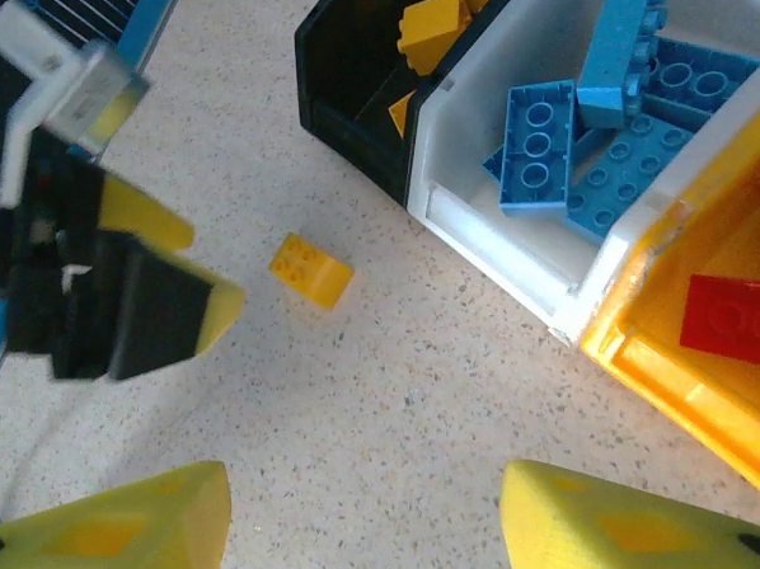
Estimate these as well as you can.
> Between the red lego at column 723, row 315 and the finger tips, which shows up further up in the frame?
In the frame, the red lego at column 723, row 315 appears further up.
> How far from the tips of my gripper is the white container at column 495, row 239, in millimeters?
Approximately 176mm.
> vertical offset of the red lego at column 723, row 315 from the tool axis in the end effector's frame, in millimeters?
The up/down move of the end effector in its own frame that lines it up with the red lego at column 723, row 315 is 21mm down.
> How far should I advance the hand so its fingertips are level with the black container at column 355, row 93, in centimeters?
Around 32cm forward.
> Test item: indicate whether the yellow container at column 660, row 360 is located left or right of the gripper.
It's right for the yellow container at column 660, row 360.
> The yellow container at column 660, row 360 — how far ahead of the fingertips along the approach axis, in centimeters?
Around 10cm forward.
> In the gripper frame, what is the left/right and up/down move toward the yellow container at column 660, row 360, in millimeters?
Move the gripper 118mm to the right and 35mm down.
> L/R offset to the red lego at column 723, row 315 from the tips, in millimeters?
Roughly 146mm to the right.
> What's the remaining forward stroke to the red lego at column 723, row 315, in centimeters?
Something like 11cm.
